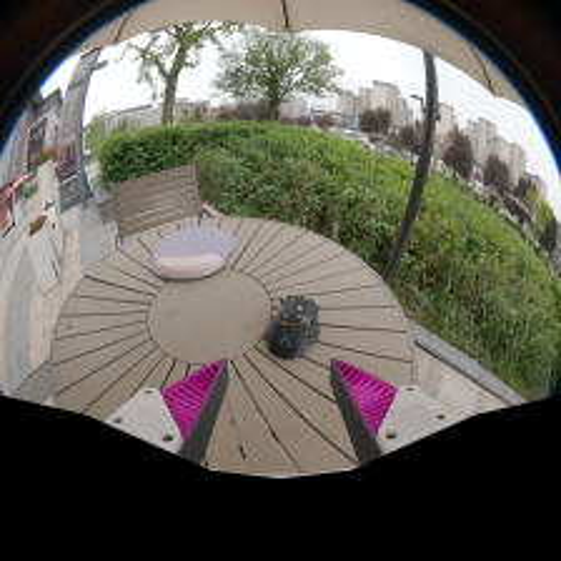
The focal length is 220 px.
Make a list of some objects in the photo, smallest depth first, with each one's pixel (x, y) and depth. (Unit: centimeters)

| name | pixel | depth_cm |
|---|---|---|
| black computer mouse | [296, 326] | 33.7 |
| brown wooden chair | [151, 201] | 93.7 |

